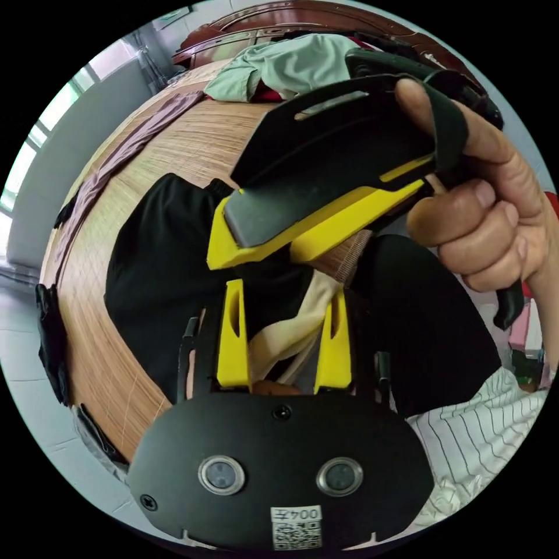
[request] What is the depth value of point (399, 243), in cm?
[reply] 19.4
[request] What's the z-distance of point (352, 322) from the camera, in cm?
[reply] 8.6
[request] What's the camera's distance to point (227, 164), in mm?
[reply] 233
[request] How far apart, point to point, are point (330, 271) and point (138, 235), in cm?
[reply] 25.7
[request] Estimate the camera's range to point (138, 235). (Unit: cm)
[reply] 16.7
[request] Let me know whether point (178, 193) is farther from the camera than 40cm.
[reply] nope
